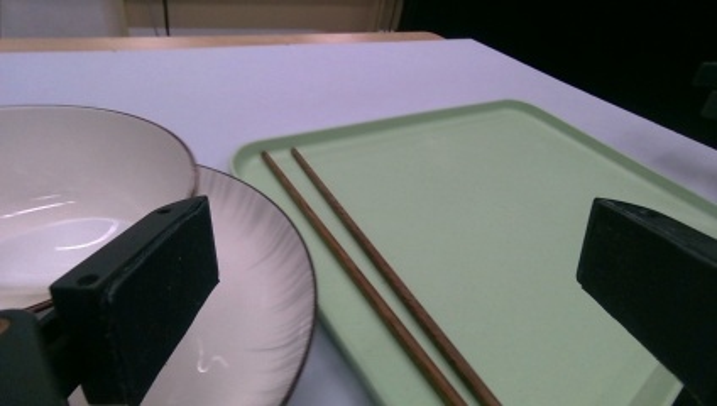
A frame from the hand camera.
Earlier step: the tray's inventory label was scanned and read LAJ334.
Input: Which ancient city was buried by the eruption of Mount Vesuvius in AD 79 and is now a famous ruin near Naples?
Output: Pompeii.
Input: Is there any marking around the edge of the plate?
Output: Yes, the pale plate has a thin dark line around its rim.
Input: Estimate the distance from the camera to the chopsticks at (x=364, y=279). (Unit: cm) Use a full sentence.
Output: Measured from the camera, the chopsticks at (x=364, y=279) are 20.2cm away.
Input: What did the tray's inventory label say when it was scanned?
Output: The tray's inventory label read LAJ334.
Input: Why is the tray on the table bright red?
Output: It isn't red; it's light green.
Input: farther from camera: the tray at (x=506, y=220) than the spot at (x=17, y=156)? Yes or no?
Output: Yes
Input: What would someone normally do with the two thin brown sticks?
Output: Pick up food to eat.
